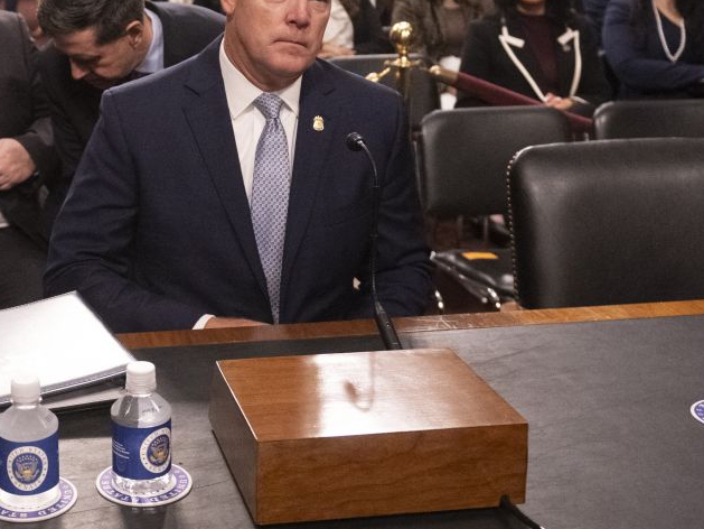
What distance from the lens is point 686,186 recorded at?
7.39 ft

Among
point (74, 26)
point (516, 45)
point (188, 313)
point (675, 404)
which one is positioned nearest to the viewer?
point (675, 404)

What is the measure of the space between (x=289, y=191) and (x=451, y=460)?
1016 mm

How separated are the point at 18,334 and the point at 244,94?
0.70 meters

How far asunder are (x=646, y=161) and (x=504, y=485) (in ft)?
3.83

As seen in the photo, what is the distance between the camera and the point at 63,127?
3236mm

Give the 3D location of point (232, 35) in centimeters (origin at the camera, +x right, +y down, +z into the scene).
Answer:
(-20, -38, 216)

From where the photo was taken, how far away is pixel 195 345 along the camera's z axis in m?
1.73

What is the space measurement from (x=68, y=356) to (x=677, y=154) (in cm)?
121

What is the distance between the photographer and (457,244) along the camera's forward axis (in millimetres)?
5124

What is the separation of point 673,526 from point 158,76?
1310 millimetres

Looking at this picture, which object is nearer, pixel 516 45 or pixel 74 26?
pixel 74 26

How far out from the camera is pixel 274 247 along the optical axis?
217 cm

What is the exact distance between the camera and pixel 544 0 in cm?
467

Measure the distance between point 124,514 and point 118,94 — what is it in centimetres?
111

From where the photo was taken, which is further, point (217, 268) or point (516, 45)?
point (516, 45)

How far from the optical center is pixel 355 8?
227 inches

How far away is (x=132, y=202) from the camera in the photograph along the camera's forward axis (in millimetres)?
2167

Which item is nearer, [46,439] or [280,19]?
[46,439]

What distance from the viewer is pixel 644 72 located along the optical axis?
4516 mm

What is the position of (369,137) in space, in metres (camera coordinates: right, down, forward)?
(0.03, -0.22, 2.22)

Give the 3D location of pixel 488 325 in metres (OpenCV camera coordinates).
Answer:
(0.19, 0.09, 1.84)

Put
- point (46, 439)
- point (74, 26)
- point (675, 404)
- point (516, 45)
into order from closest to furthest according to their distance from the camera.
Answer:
point (46, 439)
point (675, 404)
point (74, 26)
point (516, 45)
